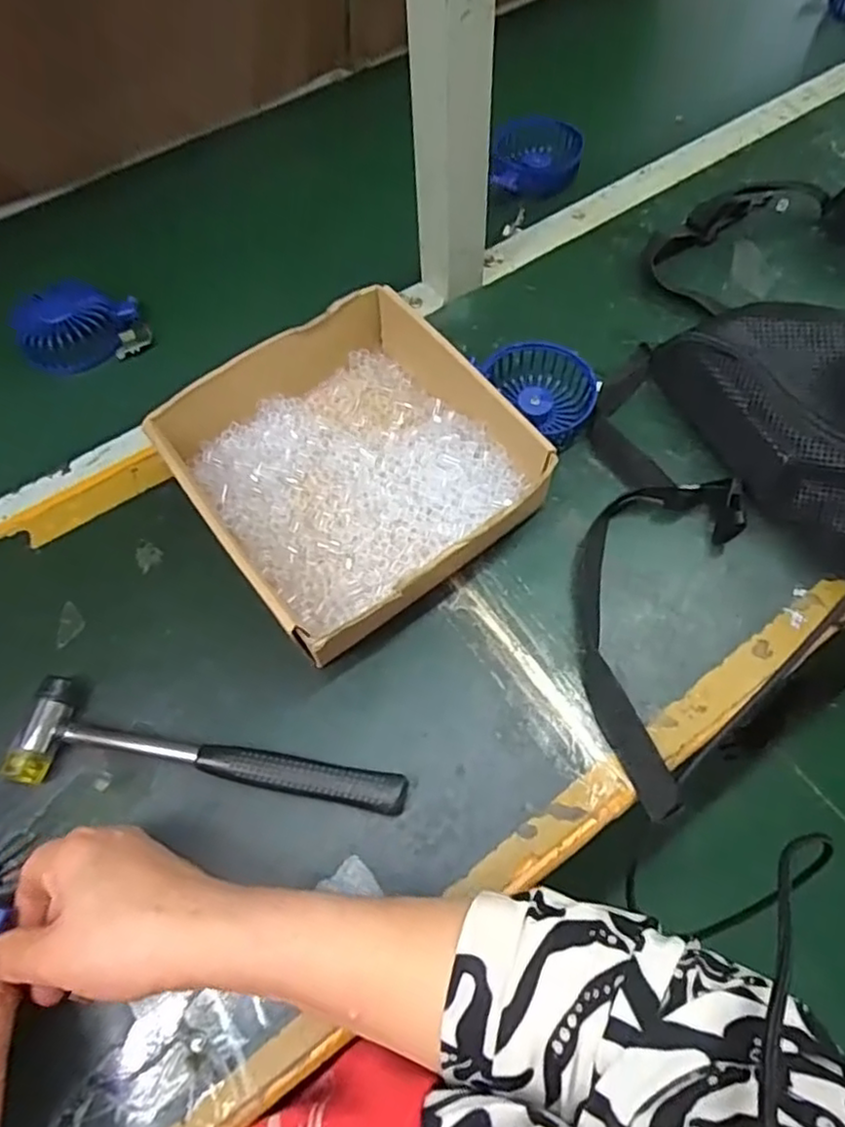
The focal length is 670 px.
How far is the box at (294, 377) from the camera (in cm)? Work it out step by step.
Edge pixels: (223, 550), (475, 369)
Real size parallel to the image plane: about 22.0 cm
Apparent size = sqrt((475 - 223)^2 + (550 - 369)^2) = 310 px
Depth = focal length * real size / apparent size = 670 * 22.0 / 310 = 47.5 cm
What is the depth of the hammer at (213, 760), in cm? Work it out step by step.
Edge pixels: (6, 753), (408, 785)
Real size parallel to the image plane: about 24.5 cm
Apparent size = sqrt((408 - 6)^2 + (785 - 753)^2) = 403 px
Depth = focal length * real size / apparent size = 670 * 24.5 / 403 = 40.7 cm
